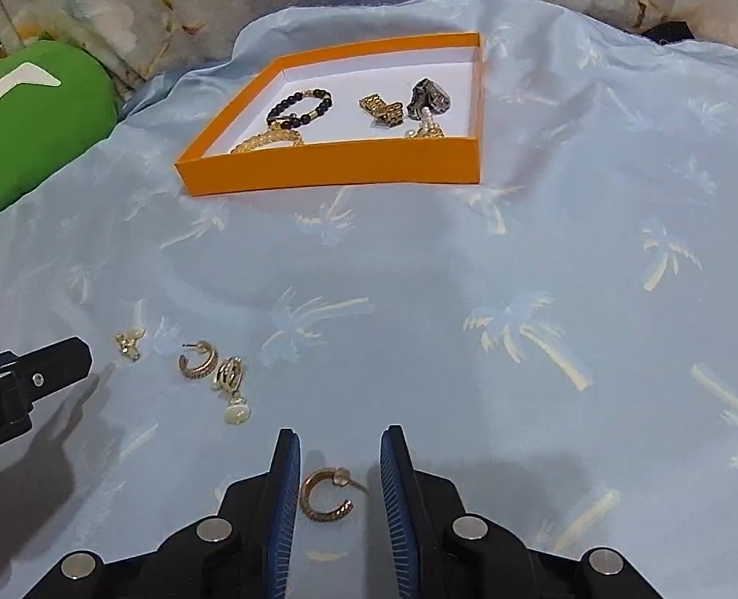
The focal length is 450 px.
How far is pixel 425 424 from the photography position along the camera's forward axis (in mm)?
145

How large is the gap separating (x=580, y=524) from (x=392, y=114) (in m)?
0.287

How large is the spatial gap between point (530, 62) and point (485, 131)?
4.78 inches

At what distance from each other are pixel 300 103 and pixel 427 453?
342 millimetres

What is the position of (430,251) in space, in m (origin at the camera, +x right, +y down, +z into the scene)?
(0.029, -0.022, 0.210)

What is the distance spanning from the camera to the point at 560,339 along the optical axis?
0.161 m

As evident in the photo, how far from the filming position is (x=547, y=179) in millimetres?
236

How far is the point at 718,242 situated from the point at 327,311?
0.678 ft

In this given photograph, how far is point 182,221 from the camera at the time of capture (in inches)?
11.01

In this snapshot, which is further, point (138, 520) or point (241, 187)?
point (241, 187)

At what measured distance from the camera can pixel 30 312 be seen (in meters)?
0.243

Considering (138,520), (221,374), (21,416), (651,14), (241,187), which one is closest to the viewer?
(21,416)

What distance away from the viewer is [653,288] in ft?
0.559

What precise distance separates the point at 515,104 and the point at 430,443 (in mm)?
289

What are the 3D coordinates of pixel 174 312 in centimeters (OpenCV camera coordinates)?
(-9.7, 0.5, 21.1)

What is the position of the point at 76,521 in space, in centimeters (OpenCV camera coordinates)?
(-11.2, 8.4, 13.1)

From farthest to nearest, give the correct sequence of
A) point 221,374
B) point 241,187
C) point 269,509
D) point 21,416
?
point 241,187
point 221,374
point 21,416
point 269,509

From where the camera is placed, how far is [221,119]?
334 mm

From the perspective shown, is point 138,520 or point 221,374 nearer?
point 138,520

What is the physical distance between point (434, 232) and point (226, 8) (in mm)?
465

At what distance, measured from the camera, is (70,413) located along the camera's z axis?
17.2cm

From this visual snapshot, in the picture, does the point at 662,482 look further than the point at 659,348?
No

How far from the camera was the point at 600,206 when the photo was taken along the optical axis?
21.5 centimetres
